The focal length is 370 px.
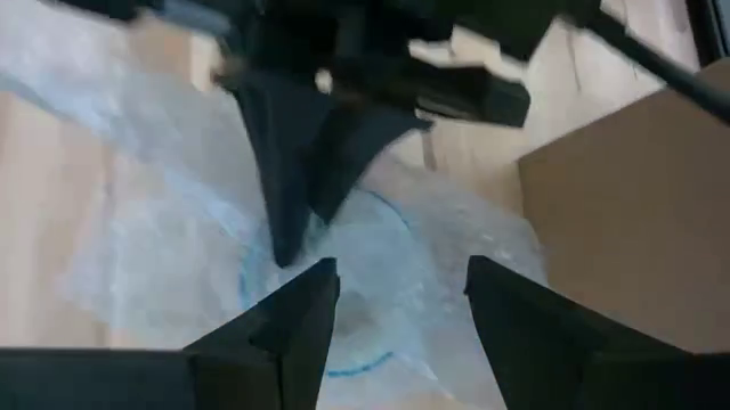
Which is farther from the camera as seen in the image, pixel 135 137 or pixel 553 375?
pixel 135 137

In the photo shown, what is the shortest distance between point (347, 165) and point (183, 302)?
0.161m

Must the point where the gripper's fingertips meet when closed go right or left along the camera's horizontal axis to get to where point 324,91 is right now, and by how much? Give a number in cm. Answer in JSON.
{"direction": "left", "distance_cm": 2.5}

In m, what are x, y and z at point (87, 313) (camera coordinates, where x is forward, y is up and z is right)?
(0.219, -0.064, -0.167)

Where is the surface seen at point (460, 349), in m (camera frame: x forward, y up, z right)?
(0.282, -0.109, 0.072)

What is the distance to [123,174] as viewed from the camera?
23.9 centimetres

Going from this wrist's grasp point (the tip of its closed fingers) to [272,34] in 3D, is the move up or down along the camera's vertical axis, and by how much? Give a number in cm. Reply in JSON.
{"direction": "up", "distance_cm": 7.0}

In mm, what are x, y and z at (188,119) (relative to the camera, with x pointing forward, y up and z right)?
(259, 62, -125)

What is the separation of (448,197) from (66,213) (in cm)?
26.7

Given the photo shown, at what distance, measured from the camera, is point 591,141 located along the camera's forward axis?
24.9 centimetres

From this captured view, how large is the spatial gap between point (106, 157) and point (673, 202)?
34.0 cm

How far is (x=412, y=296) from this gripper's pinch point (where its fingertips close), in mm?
178

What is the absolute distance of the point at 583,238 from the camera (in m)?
0.254

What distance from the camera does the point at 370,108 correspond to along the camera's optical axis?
137mm

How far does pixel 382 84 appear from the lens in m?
0.131

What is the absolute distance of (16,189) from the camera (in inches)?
8.68

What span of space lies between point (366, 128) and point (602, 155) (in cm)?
18.5

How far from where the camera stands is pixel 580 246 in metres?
0.256

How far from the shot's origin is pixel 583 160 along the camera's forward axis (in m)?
0.256

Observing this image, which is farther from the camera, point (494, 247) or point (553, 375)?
point (494, 247)

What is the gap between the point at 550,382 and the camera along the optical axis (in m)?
0.067

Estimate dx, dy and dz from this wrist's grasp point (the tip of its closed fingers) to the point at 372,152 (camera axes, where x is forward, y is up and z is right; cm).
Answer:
(4.0, 4.1, -0.8)

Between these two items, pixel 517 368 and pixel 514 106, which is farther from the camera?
pixel 514 106

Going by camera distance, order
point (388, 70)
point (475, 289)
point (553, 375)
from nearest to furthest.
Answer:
point (553, 375) < point (475, 289) < point (388, 70)

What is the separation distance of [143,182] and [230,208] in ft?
0.190

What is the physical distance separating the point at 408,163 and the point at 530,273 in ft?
0.446

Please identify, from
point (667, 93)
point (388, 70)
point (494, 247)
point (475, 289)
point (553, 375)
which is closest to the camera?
point (553, 375)
